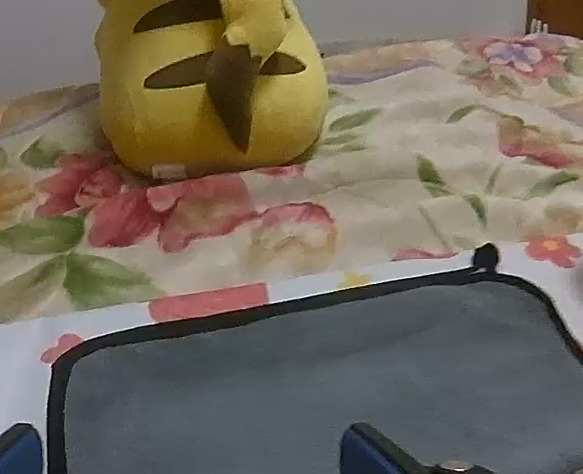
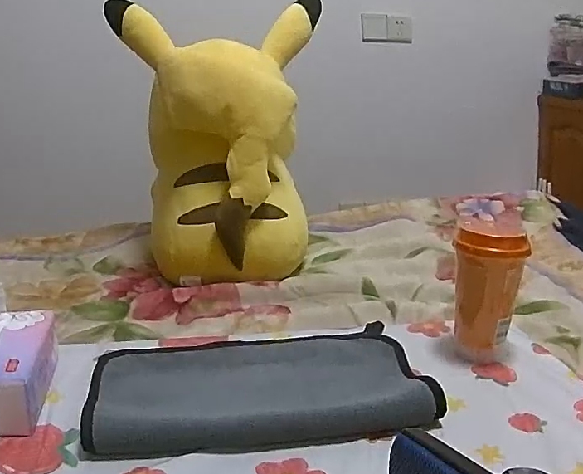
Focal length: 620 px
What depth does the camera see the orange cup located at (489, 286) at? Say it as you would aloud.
Five hundred eighty-five millimetres
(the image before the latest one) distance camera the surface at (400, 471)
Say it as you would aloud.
One hundred twelve millimetres
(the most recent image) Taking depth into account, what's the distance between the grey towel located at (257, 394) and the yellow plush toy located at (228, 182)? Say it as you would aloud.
Four hundred millimetres
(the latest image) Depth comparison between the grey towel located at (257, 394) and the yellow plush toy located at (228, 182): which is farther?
The yellow plush toy
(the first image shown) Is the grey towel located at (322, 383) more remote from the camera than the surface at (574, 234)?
No
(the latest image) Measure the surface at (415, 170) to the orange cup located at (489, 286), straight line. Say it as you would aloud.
One thousand four hundred seventy-one millimetres
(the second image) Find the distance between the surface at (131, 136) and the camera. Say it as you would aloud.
One thousand seven hundred eighty millimetres
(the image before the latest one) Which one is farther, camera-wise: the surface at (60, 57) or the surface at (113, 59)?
The surface at (60, 57)
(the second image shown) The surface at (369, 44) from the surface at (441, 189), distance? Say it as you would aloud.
Five hundred thirty-nine millimetres
